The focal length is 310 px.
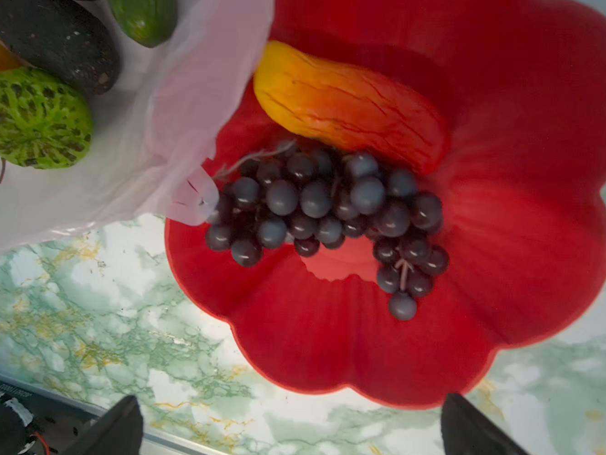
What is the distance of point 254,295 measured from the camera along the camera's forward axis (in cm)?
22.5

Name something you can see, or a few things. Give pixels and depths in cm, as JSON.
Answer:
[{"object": "red-orange mango", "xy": [348, 101], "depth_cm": 17.0}]

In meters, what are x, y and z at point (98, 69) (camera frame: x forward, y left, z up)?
(0.209, 0.145, 0.104)

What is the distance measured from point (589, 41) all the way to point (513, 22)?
31 mm

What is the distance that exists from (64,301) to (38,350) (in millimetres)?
77

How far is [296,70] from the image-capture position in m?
0.170

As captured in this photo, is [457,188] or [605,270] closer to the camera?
[605,270]

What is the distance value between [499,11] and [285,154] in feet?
0.397

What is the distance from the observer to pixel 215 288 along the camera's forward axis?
21.2 cm

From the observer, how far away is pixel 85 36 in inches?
7.90

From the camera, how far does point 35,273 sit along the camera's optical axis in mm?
295

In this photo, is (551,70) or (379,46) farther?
(379,46)

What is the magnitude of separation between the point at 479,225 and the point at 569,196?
0.150 ft

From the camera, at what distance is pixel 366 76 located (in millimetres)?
169

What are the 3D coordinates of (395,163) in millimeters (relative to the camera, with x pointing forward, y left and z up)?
(182, -53, 34)

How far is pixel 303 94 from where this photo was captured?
172 mm

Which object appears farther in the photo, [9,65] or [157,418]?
[157,418]

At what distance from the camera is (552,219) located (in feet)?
0.554
